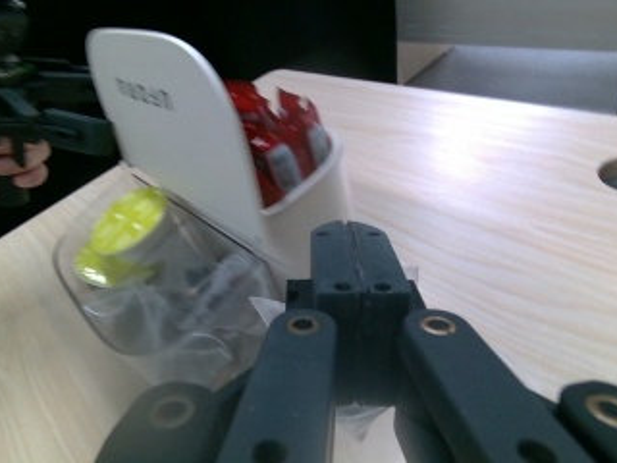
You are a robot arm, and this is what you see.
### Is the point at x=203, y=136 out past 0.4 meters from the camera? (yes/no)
no

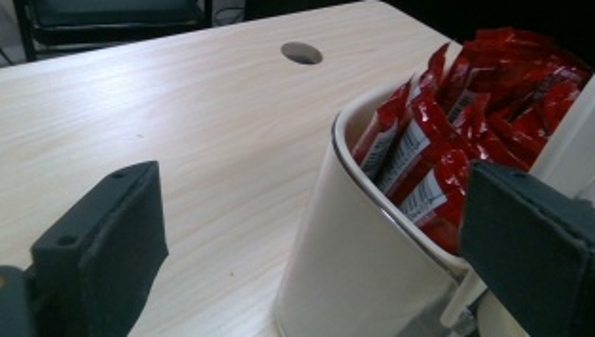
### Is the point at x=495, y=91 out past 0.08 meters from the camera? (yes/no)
yes

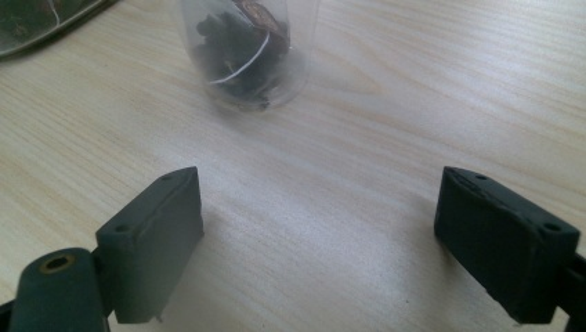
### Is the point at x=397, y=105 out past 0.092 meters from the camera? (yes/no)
yes

